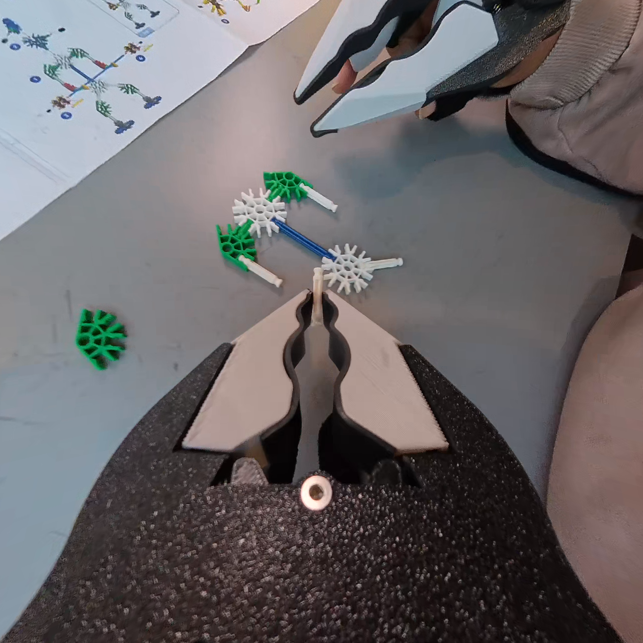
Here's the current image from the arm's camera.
Input: what depth is the loose green connector near (99, 337) at
[A] 106 mm
[B] 156 mm
Output: [B] 156 mm
Input: what depth is the small assembly near (302, 239) at
[A] 425 mm
[B] 40 mm
[C] 88 mm
[D] 194 mm
Output: [D] 194 mm
Input: what depth is the surface at (276, 392) at
[A] 156 mm
[B] 39 mm
[C] 312 mm
[D] 78 mm
Output: [D] 78 mm
Input: what depth is the surface at (205, 341) at
[A] 20 mm
[B] 84 mm
[C] 41 mm
[D] 171 mm
Output: [D] 171 mm
